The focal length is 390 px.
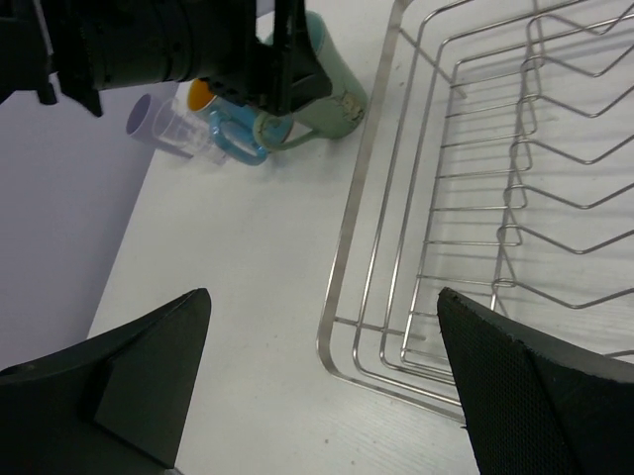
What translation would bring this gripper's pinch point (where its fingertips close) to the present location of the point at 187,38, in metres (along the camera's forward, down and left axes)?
(0.104, -0.153, 0.089)

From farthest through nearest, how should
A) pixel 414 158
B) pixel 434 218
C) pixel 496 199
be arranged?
pixel 414 158 → pixel 434 218 → pixel 496 199

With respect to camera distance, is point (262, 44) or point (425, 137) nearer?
point (262, 44)

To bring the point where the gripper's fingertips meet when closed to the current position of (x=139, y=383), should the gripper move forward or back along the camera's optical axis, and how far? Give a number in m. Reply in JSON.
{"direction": "back", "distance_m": 0.056}

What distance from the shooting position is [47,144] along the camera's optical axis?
684 mm

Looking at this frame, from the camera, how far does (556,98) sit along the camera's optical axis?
0.32 meters

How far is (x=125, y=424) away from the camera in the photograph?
8.7 cm

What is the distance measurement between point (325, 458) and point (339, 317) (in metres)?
0.13

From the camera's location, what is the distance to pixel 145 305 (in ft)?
2.06

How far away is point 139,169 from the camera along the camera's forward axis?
0.81 meters

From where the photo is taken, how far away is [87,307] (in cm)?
76.2

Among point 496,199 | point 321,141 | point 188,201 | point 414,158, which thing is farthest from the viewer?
point 188,201

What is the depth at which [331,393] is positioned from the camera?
14.38 inches

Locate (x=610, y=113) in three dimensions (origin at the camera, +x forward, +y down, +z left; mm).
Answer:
(288, -98, -214)

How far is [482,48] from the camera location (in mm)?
378

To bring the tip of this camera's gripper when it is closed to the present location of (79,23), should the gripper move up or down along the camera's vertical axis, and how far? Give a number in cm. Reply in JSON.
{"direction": "up", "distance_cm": 13.8}

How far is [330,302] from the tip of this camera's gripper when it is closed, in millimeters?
111

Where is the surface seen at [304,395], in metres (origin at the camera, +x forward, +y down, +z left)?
(0.383, 0.150, 0.020)

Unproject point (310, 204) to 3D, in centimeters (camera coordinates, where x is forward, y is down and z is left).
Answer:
(46.0, -4.6, 1.7)

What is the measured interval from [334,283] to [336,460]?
18.4 centimetres

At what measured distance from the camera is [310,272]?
0.43 meters

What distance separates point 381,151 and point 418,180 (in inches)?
2.42

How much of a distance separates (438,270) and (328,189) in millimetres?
170

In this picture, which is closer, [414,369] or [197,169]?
[414,369]

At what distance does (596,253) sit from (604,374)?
0.25m

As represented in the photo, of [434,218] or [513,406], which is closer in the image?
[513,406]

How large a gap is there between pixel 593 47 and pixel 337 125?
0.786 feet
